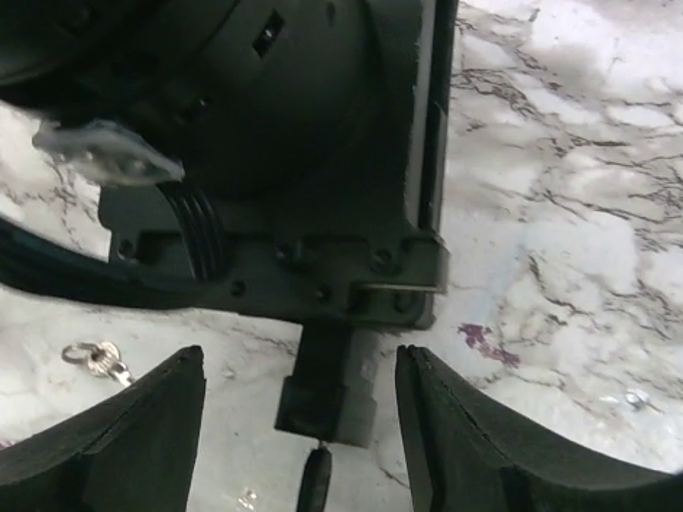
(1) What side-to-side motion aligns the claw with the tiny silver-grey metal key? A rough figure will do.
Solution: Left by 9cm
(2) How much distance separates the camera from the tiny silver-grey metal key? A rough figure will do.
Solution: 24cm
